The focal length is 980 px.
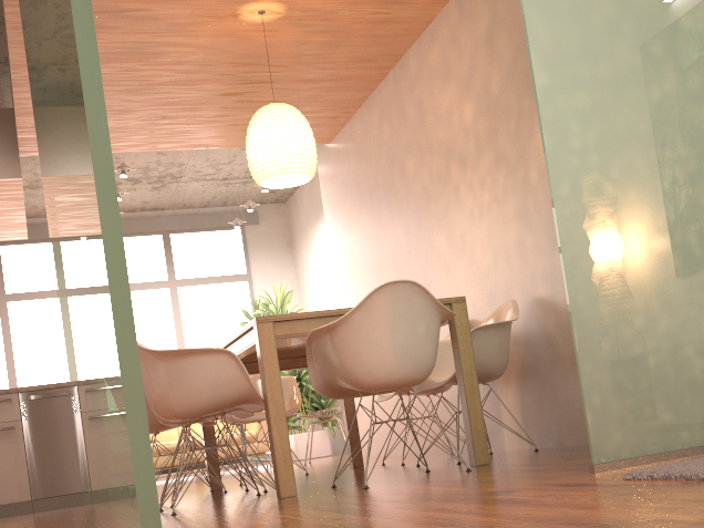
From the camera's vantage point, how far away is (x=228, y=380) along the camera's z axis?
4372mm

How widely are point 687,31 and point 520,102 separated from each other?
1.94m

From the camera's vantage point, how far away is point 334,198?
29.0ft

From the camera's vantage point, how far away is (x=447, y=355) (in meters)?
5.64

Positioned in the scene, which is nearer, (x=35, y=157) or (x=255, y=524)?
(x=255, y=524)

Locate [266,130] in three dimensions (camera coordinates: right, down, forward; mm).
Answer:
(-486, -755, 5735)

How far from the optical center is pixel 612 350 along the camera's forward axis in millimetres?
3209

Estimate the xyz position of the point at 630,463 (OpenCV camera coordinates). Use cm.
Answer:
(92, 65, 313)

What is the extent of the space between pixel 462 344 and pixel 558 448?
3.02 feet

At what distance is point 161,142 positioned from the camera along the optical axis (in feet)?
26.8

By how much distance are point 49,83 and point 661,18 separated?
2813 mm

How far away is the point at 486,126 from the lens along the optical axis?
19.3 feet

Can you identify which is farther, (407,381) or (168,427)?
(168,427)

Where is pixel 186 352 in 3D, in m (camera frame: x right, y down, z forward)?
(-0.73, 0.39, 4.32)

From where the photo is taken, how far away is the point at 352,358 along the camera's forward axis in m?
4.23

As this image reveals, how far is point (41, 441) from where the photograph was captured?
6954 mm

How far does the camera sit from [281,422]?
14.1 ft

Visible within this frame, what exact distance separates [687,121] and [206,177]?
861cm

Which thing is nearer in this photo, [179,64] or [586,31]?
[586,31]

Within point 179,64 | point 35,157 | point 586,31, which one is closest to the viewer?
point 586,31

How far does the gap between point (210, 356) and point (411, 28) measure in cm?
313

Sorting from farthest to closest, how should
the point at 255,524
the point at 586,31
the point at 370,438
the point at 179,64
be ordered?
the point at 179,64 → the point at 370,438 → the point at 586,31 → the point at 255,524

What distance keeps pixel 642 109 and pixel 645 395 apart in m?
1.00
